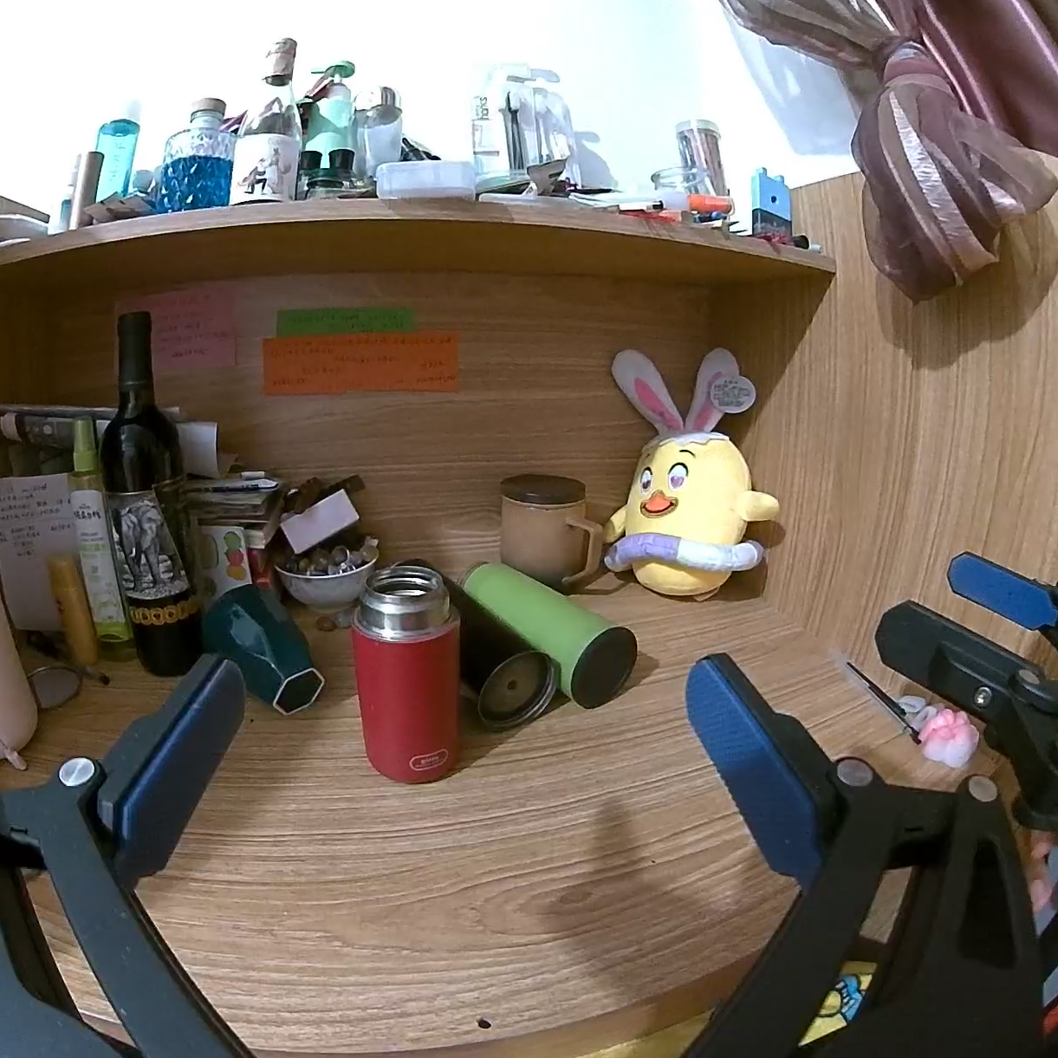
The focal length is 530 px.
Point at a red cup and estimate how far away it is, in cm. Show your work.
Location: (405, 637)
Opposite edges: (355, 674), (458, 674)
Size in pixels = 458 - 355 = 103 px
Physical size ≈ 5.7 cm
Distance from the camera = focal length · physical size / size in pixels = 530 · 5.7 / 103 = 29.3 cm
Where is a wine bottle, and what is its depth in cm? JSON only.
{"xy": [141, 457], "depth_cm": 34.6}
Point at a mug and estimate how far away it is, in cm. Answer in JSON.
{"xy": [550, 539], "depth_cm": 53.1}
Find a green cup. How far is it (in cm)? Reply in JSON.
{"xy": [593, 652], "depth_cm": 35.9}
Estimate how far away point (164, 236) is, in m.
0.287
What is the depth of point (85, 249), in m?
0.275
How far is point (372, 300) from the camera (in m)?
0.524
